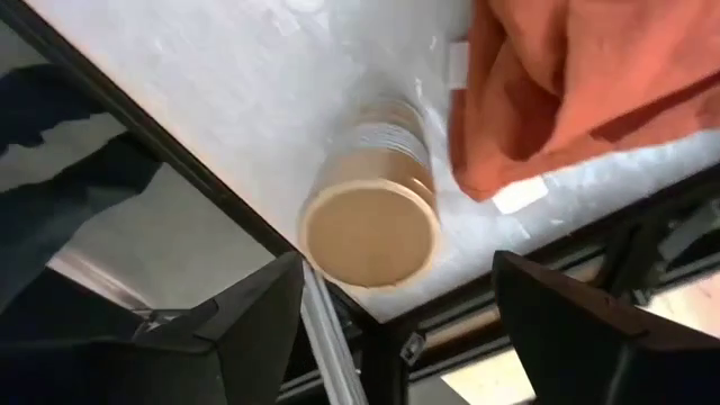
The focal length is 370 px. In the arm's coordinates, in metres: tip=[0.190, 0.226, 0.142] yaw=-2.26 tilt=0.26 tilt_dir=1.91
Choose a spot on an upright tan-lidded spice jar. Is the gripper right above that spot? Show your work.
Upright tan-lidded spice jar: at (371, 230)
Going straight down, the gripper lands at: (406, 201)
Gap right in the image ~ -0.014 m
Gap up in the image ~ -0.015 m
Image right, in the arm's axes = (cos(yaw), sin(yaw)) = (cos(-2.26), sin(-2.26)) = (-0.636, -0.772)
Image up, in the arm's axes = (-sin(yaw), cos(yaw)) = (0.772, -0.636)
Move = gap right * image right + gap up * image up = -0.014 * (-0.636, -0.772) + (-0.015) * (0.772, -0.636) = (-0.003, 0.020) m
New position = tip + move = (0.190, 0.226) + (-0.003, 0.020) = (0.187, 0.246) m
Distance to move = sqrt((-0.003)**2 + 0.020**2) = 0.02022 m
Lined up (within 0.02 m)? 0.02022 >= 0.02, so no
